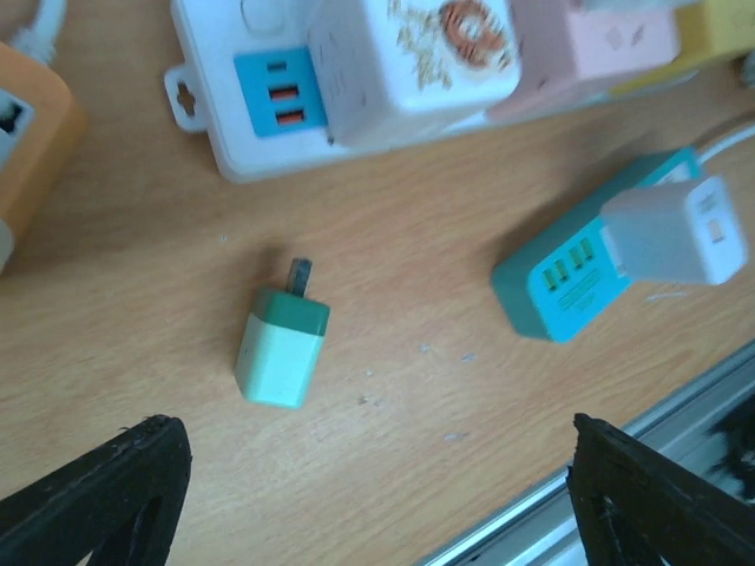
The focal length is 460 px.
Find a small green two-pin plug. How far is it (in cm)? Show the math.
Pixel: (283, 348)
Endpoints: (266, 403), (303, 259)
Size in pixels = √((303 - 266)² + (403 - 259)²) = 149 px
Physical size ≈ 6.0 cm
Depth = focal length × physical size / size in pixels = 460 × 6.0 / 149 = 18.5 cm
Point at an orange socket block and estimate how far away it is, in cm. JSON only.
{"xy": [25, 139], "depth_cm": 15.4}
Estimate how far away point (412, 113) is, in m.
0.15
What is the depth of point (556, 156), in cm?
28.5
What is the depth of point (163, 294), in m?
0.20
